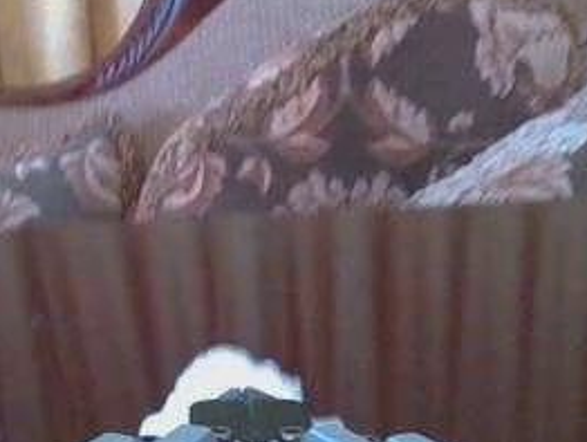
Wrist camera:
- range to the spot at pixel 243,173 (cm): 140
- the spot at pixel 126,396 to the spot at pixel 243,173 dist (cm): 109
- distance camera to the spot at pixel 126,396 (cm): 32
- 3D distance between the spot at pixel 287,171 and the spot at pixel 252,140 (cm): 8
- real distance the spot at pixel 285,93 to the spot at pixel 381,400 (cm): 113
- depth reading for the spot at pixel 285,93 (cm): 141
